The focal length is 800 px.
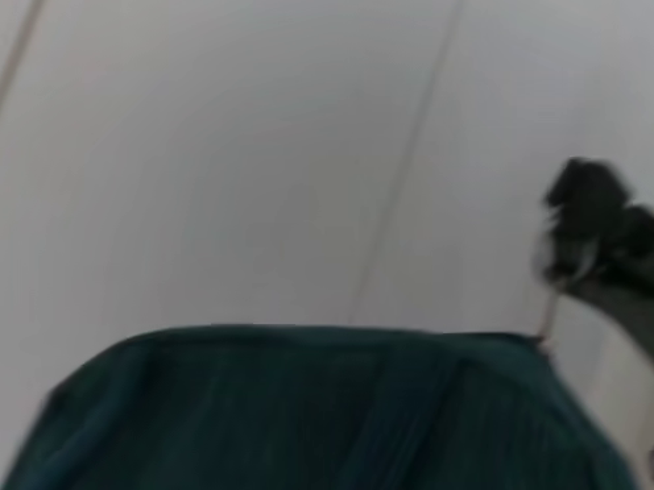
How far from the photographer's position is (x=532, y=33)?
851 millimetres

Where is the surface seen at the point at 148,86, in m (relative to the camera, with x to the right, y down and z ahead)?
(-0.107, -0.096, 0.481)

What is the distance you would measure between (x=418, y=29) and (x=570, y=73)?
33.9 centimetres

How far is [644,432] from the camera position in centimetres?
160.2

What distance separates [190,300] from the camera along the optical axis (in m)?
0.554

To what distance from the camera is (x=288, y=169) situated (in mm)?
597

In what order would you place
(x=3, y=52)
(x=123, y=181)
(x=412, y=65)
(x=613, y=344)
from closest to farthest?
(x=3, y=52), (x=123, y=181), (x=412, y=65), (x=613, y=344)

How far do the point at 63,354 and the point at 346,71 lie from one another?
29.8cm

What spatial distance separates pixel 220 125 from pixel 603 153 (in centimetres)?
72.2

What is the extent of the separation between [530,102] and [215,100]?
1.549ft

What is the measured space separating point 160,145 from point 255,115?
84 mm

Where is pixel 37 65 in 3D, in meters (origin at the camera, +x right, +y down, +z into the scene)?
(-0.152, -0.095, 0.423)

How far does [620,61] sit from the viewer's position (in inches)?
41.90

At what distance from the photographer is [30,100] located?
42.6cm

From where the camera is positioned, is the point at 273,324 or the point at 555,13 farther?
the point at 555,13

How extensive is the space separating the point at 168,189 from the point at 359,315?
10.47 inches

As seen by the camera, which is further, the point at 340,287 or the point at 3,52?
the point at 340,287

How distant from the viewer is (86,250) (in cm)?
47.7

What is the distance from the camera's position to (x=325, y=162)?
0.630 m

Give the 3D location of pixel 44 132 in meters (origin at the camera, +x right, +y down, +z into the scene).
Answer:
(-0.153, -0.061, 0.436)

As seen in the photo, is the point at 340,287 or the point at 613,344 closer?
the point at 340,287

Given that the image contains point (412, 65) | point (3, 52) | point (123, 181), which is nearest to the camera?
point (3, 52)

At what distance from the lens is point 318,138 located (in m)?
0.615
